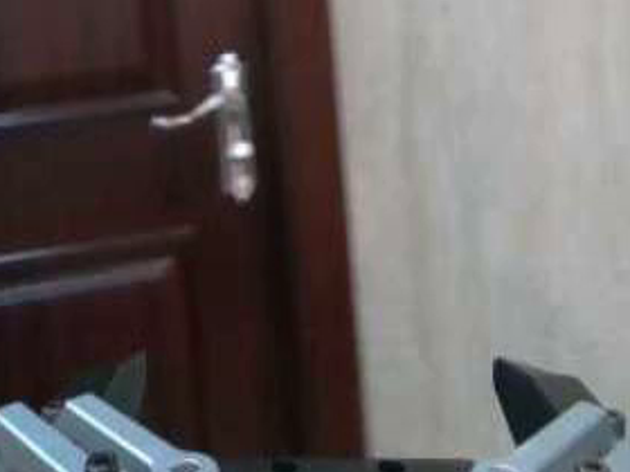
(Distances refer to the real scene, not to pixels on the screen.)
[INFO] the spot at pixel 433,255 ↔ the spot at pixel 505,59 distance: 0.206 metres.
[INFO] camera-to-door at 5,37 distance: 0.917 metres.
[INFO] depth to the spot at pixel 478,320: 0.930 metres.
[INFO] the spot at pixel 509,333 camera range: 0.938 metres.
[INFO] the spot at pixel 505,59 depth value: 0.921 metres.
